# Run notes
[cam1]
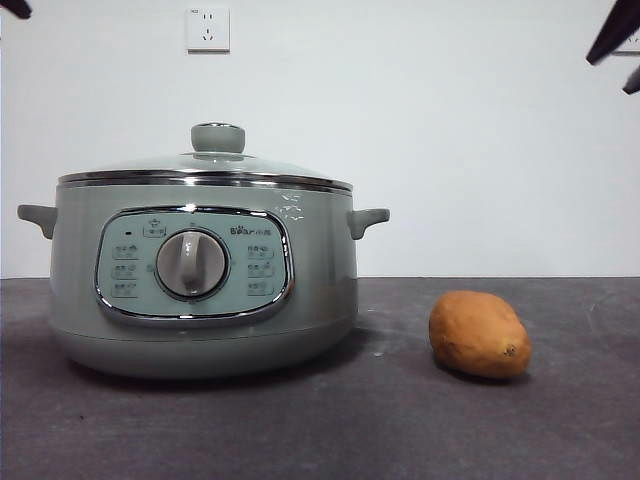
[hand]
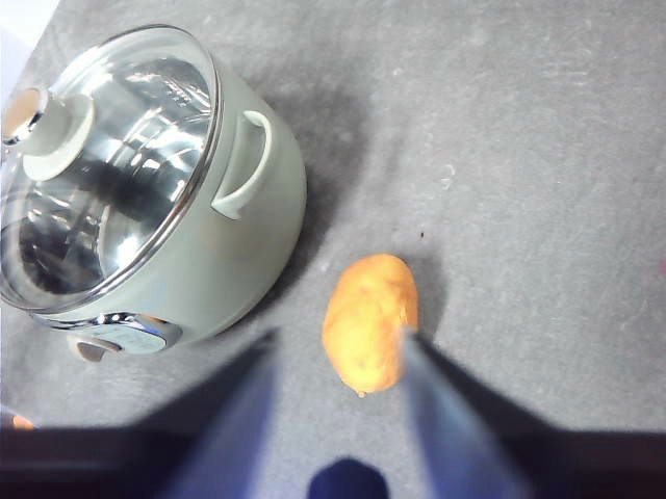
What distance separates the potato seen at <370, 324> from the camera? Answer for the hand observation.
293 mm
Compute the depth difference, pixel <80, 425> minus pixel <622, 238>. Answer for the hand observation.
154 mm
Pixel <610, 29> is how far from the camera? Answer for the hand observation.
355 mm
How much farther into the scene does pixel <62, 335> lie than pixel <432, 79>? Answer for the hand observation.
100 mm
